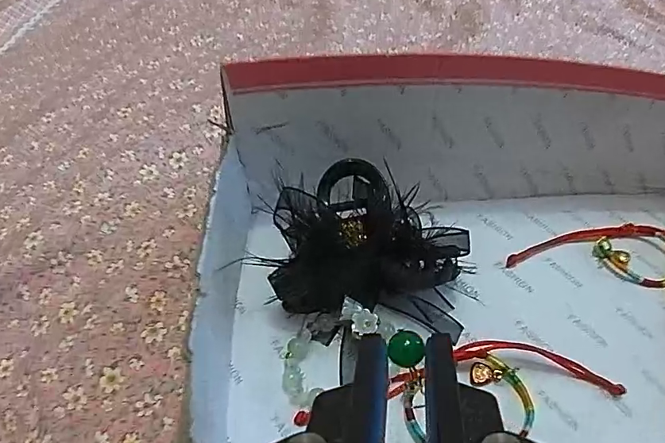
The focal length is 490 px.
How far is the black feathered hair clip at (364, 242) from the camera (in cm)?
20.2
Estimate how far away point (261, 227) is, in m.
0.244
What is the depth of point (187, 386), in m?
0.135
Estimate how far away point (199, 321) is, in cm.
15.6
